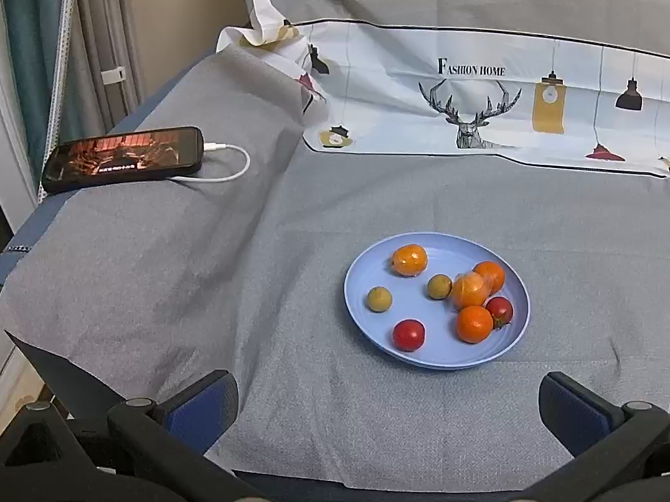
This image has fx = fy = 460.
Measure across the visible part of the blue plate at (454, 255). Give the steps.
True size: about 19.9 cm
Edge pixels: (347, 271), (524, 330)
Size in pixels = sqrt((524 - 347)^2 + (330 - 271)^2) = 187 px
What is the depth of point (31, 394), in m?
0.813
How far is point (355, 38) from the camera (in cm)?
73.8
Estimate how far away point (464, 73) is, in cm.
77.5
